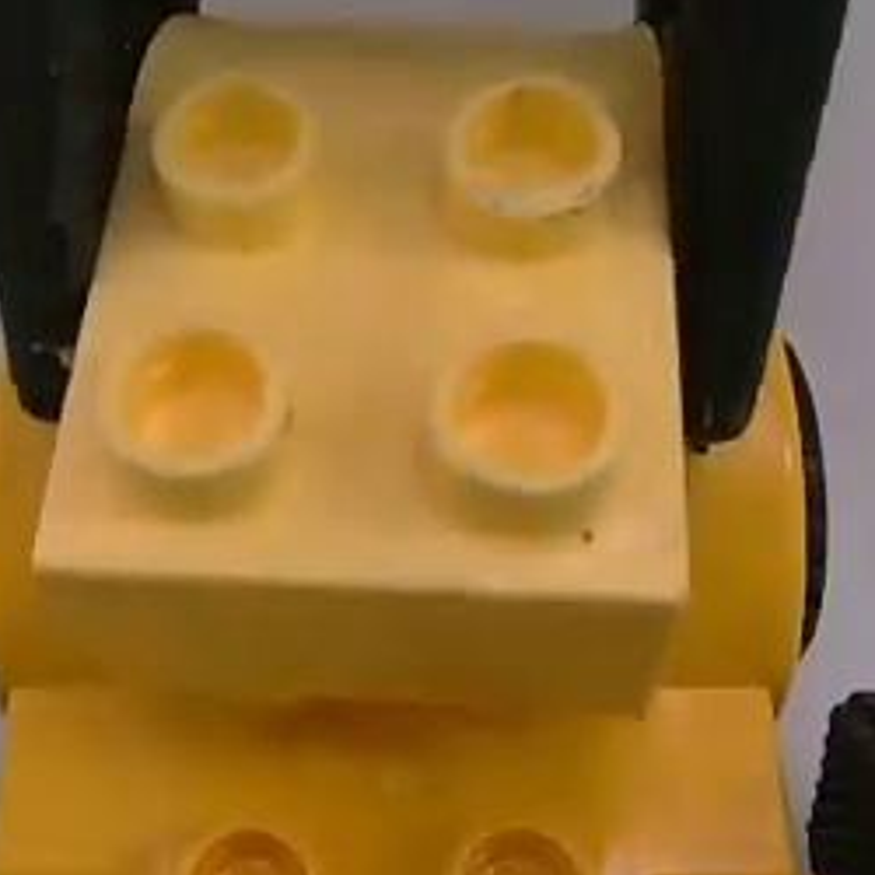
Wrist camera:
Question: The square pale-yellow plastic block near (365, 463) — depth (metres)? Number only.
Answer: 0.074

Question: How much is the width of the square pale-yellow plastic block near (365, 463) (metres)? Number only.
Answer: 0.034

